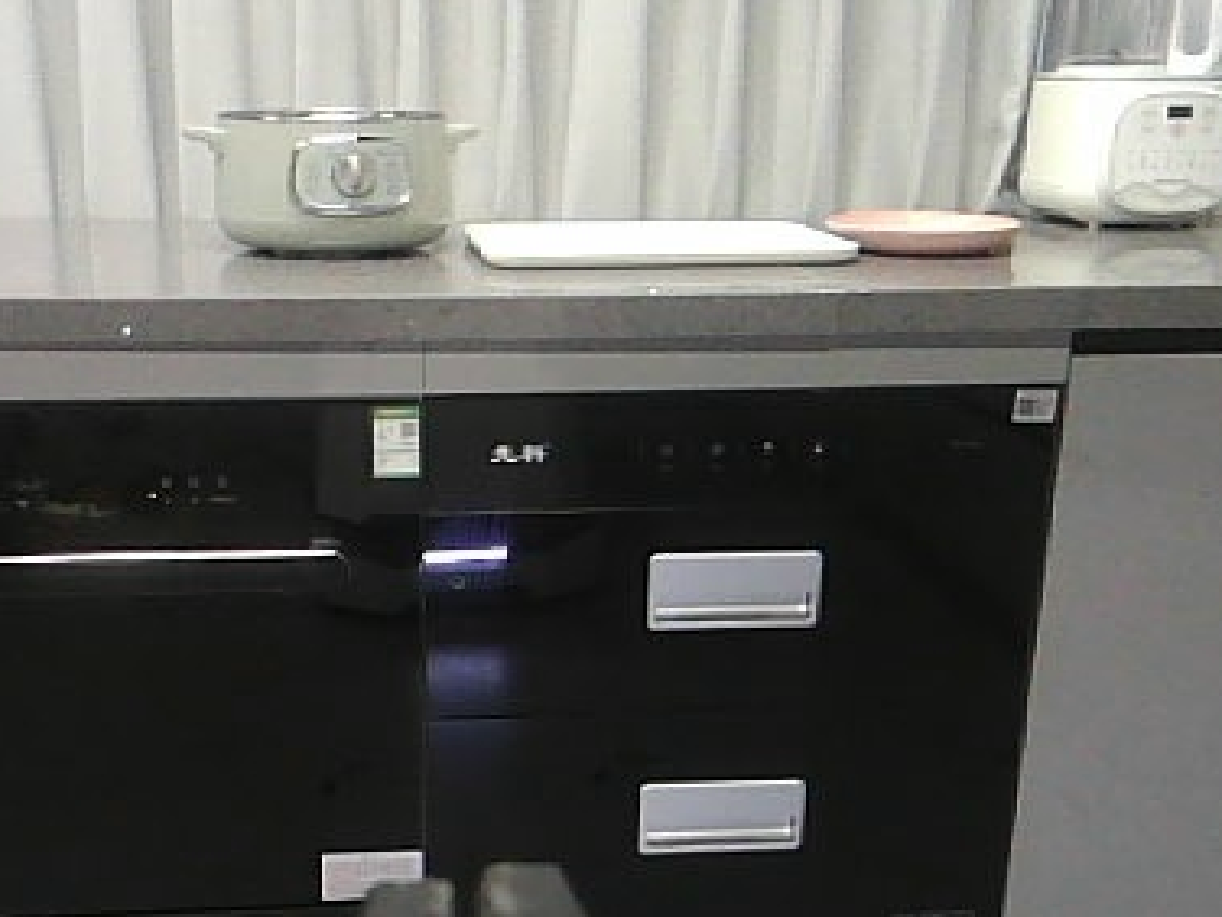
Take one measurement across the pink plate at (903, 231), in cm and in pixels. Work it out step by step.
Physical size ≈ 18.0 cm
Opposite edges: (829, 228), (1008, 237)
Size in the image = √((1008 − 829)² + (237 − 228)²) = 179 px
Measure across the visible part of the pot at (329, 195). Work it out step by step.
Physical size ≈ 13.7 cm
Opposite edges: (329, 108), (329, 252)
Size in the image = 252 − 108 = 144 px
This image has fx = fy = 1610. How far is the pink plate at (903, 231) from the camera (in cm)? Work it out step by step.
Distance = focal length × physical size / size in the image = 1610 × 18.0 / 179 = 161.9 cm
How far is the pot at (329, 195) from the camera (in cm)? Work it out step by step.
Distance = focal length × physical size / size in the image = 1610 × 13.7 / 144 = 153.2 cm
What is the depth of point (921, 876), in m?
1.643
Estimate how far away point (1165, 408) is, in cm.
149.6
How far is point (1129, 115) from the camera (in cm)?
182.1
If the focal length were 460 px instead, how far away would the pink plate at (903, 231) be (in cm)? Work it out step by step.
Distance = focal length × physical size / size in the image = 460 × 18.0 / 179 = 46.3 cm
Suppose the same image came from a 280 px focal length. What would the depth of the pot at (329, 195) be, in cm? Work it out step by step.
Distance = focal length × physical size / size in the image = 280 × 13.7 / 144 = 26.6 cm
